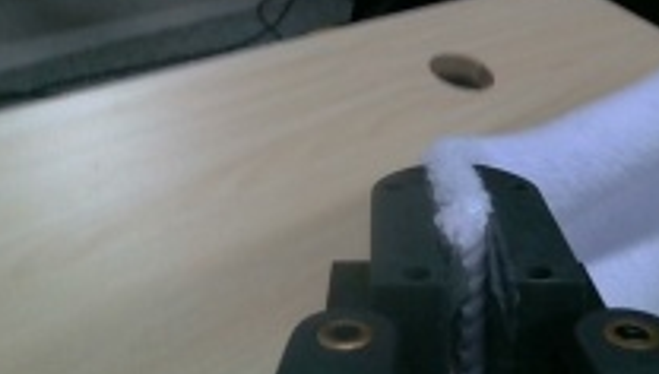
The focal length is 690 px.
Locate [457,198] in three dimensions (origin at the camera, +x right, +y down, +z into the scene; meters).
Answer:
(0.018, 0.002, 0.097)

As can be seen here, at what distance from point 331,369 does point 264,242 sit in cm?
27.7

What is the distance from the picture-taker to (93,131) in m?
0.39

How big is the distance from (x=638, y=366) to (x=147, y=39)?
1740 mm

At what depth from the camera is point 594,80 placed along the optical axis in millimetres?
521

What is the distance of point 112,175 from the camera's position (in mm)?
363

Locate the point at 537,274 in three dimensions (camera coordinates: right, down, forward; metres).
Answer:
(0.024, 0.010, 0.078)

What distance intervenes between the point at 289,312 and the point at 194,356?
46mm

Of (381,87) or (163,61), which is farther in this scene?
(163,61)

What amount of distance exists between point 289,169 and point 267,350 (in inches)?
4.74

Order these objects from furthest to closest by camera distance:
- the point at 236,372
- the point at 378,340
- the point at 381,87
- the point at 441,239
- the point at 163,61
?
the point at 163,61 → the point at 381,87 → the point at 236,372 → the point at 441,239 → the point at 378,340

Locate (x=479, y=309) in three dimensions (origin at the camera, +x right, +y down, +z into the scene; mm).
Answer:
(20, 16, 88)

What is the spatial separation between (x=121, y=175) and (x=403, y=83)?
20.3 cm

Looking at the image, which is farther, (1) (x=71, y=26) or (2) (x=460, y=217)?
(1) (x=71, y=26)

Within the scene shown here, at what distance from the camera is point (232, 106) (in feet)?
1.39

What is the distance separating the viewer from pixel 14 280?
0.30 m

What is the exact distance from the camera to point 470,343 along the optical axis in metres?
0.09

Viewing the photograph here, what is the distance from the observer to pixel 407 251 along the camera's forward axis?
8.4cm

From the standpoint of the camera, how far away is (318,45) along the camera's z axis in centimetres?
49.3

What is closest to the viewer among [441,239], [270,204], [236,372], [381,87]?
[441,239]

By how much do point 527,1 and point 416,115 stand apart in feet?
0.79

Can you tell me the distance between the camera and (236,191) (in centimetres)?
36.6
